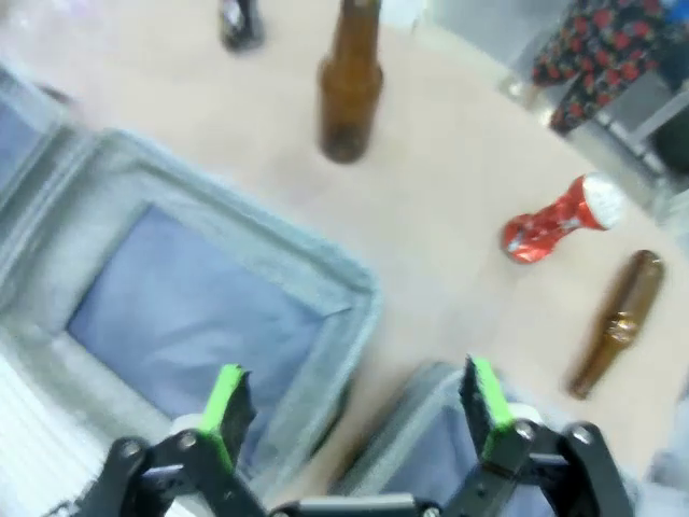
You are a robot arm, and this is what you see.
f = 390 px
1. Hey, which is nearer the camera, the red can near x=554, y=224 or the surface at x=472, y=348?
the red can near x=554, y=224
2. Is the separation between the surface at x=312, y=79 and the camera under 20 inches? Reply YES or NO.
YES
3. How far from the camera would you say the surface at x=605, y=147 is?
1476 millimetres
